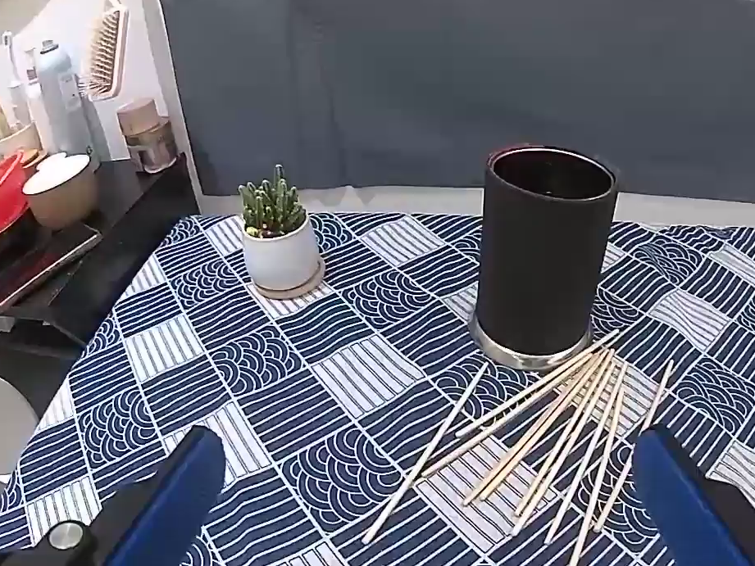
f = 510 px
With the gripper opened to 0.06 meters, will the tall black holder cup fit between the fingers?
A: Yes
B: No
B: No
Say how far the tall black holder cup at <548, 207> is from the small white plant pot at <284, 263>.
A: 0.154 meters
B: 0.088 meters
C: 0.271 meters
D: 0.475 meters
C: 0.271 meters
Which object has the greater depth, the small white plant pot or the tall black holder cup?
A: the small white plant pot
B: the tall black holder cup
A: the small white plant pot
